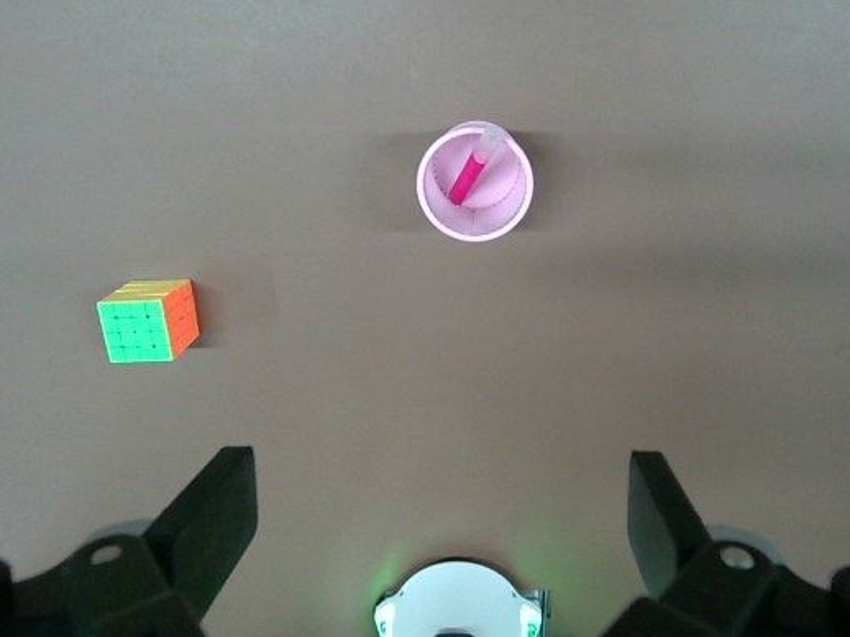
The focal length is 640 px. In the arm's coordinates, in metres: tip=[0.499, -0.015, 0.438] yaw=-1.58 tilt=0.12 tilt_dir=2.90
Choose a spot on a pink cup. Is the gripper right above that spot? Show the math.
Pink cup: pixel (425, 194)
Spot straight below the gripper: (481, 238)
Error right in the picture: about -0.043 m
Error up in the picture: about 0.035 m
Picture right, in the arm's axes = (cos(yaw), sin(yaw)) = (cos(-1.58), sin(-1.58)) = (-0.009, -1.000)
Picture up, in the arm's axes = (-sin(yaw), cos(yaw)) = (1.000, -0.009)
Move = error right * picture right + error up * picture up = -0.043 * (-0.009, -1.000) + 0.035 * (1.000, -0.009) = (0.035, 0.043) m
New position = tip + move = (0.499, -0.015) + (0.035, 0.043) = (0.534, 0.028) m
Distance to move = sqrt(0.035^2 + 0.043^2) = 0.055 m
Lined up (within 0.02 m)? 0.055 >= 0.02, so no
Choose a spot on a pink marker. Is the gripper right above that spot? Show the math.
Pink marker: pixel (473, 169)
Spot straight below the gripper: (481, 238)
Error right in the picture: about -0.005 m
Error up in the picture: about 0.052 m
Picture right, in the arm's axes = (cos(yaw), sin(yaw)) = (cos(-1.58), sin(-1.58)) = (-0.009, -1.000)
Picture up, in the arm's axes = (-sin(yaw), cos(yaw)) = (1.000, -0.009)
Move = error right * picture right + error up * picture up = -0.005 * (-0.009, -1.000) + 0.052 * (1.000, -0.009) = (0.052, 0.005) m
New position = tip + move = (0.499, -0.015) + (0.052, 0.005) = (0.551, -0.010) m
Distance to move = sqrt(0.052^2 + 0.005^2) = 0.052 m
Lined up (within 0.02 m)? 0.052 >= 0.02, so no
